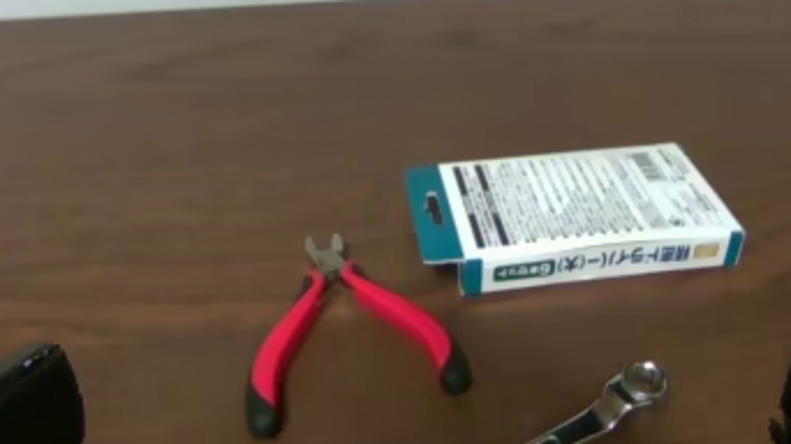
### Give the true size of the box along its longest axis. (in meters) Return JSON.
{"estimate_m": 0.146}

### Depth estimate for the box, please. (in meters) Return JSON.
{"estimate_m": 0.350}

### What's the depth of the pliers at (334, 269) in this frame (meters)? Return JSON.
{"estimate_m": 0.342}

